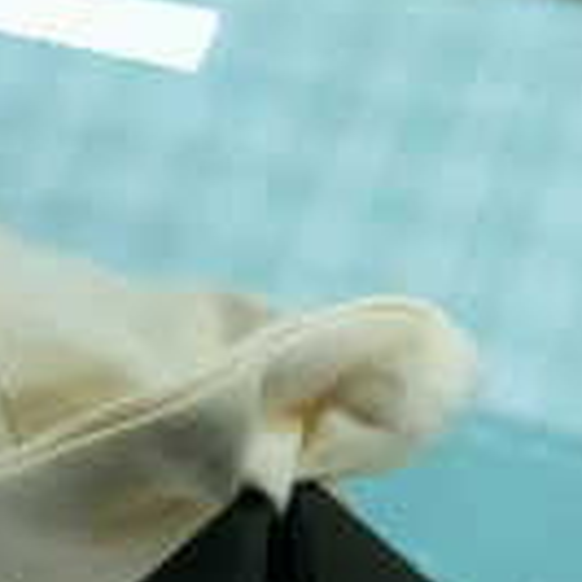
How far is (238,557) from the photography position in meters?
0.151

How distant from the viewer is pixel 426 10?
777 millimetres

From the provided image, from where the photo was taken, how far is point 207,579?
14.2cm

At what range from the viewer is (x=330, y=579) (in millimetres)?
145

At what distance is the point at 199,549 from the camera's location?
155 millimetres
